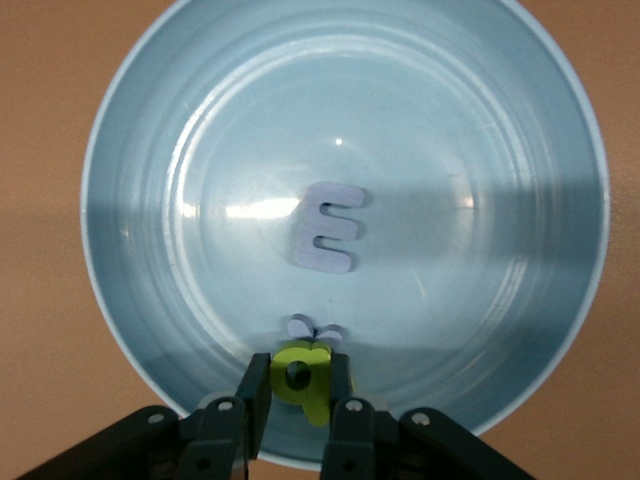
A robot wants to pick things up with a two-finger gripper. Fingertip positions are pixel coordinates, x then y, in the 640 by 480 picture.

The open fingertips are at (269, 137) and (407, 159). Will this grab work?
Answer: No

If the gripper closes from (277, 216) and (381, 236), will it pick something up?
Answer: Yes

